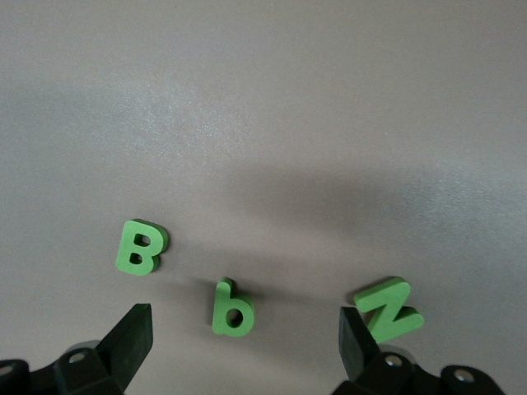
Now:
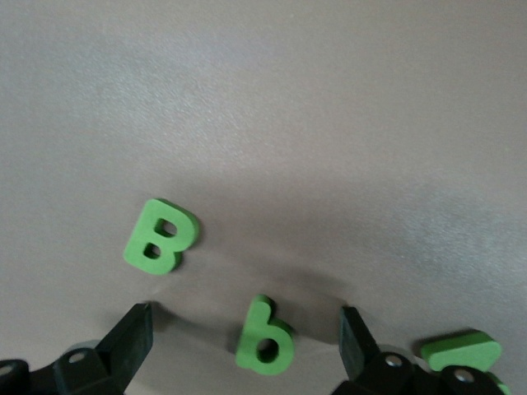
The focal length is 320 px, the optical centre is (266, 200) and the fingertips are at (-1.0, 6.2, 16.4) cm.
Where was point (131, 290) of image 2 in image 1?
[127, 290]
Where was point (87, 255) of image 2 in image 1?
[91, 270]
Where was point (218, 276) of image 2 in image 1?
[189, 268]
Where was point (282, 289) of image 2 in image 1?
[238, 270]
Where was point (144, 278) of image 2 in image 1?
[134, 279]
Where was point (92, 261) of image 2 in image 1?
[95, 273]
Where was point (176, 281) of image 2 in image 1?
[158, 277]
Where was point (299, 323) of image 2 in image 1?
[256, 293]
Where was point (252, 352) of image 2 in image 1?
[223, 320]
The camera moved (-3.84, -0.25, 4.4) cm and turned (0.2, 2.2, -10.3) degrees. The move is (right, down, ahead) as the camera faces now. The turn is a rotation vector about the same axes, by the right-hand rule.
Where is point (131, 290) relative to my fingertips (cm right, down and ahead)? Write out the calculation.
Match in image 1: (127, 290)
Lens distortion: small
Without the rotation = (127, 290) rotated by (-0.2, -2.2, 10.3) degrees = (98, 265)
Disparity in x = 98 - 131 = -33 px
Pixels from centre = 98 - 266 = -168 px
Depth = (focal length · move right - pixels from centre · move ahead) / disparity = (320 · (-3.84) - (-168) · 4.4) / (-33) = (-1228.8 - (-739.2)) / (-33) = -489.6 / (-33) = 14.8 cm
Right of the camera = (x - centre x) · depth / focal length = (131 - 266) · 14.8 / 320 = -6.2 cm
Down from the camera = (y - centre y) · depth / focal length = (290 - 200) · 14.8 / 320 = 4.2 cm
Offset = (right, down, depth) - fingertips = (-6.2, 4.2, 14.8) - (-1.0, 6.2, 16.4) = (-5.2, -2.0, -1.6) cm
Would closing now pinch that exact spot? no
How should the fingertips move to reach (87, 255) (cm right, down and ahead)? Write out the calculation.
Match in image 1: (91, 270)
Lens distortion: small
Without the rotation = (91, 270) rotated by (-0.2, -2.2, 10.3) degrees = (64, 238)
Disparity in x = 64 - 87 = -23 px
Pixels from centre = 64 - 266 = -202 px
Depth = (focal length · move right - pixels from centre · move ahead) / disparity = (320 · (-3.84) - (-202) · 4.4) / (-23) = (-1228.8 - (-888.8)) / (-23) = -340 / (-23) = 14.8 cm
Right of the camera = (x - centre x) · depth / focal length = (87 - 266) · 14.8 / 320 = -8.3 cm
Down from the camera = (y - centre y) · depth / focal length = (255 - 200) · 14.8 / 320 = 2.5 cm
Offset = (right, down, depth) - fingertips = (-8.3, 2.5, 14.8) - (-1.0, 6.2, 16.4) = (-7.3, -3.7, -1.6) cm
Would closing now pinch that exact spot? no
